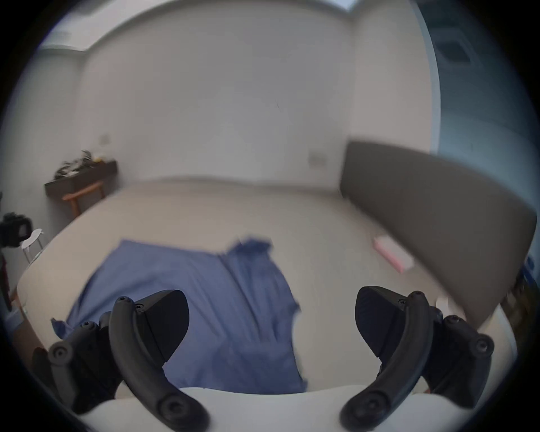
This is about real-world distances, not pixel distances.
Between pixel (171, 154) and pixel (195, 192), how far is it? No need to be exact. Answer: 0.52 m
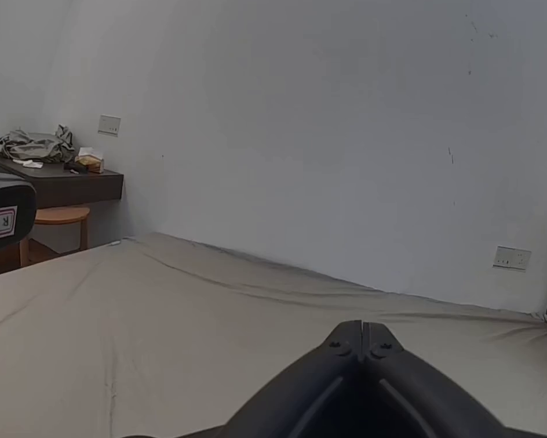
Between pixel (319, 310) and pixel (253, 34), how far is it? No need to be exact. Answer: 1.26 m
